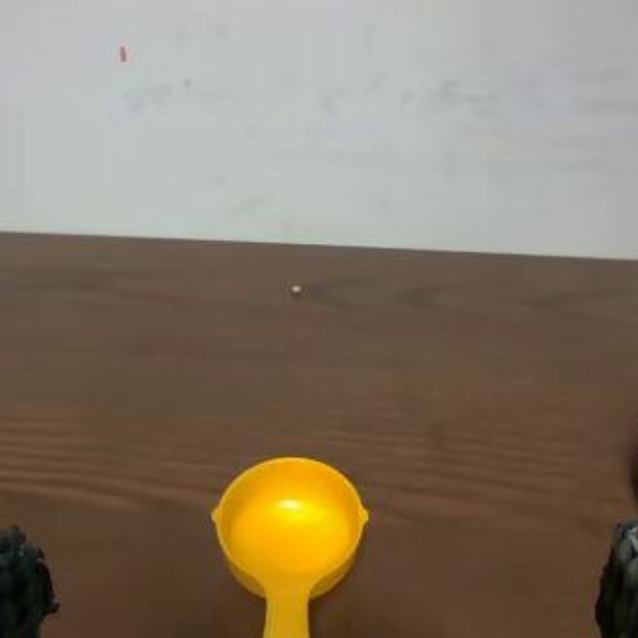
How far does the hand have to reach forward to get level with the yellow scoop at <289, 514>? approx. 164mm
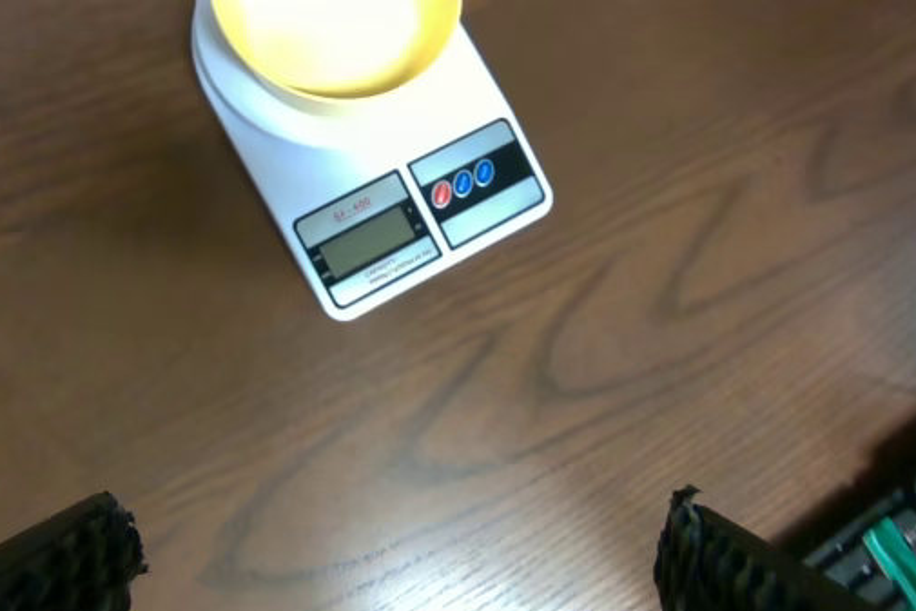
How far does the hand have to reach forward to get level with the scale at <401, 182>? approx. 265mm
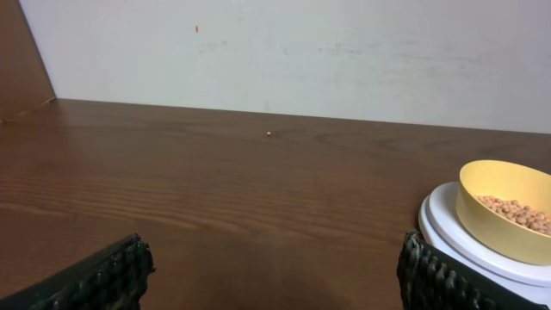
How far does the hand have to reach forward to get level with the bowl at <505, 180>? approx. 198mm
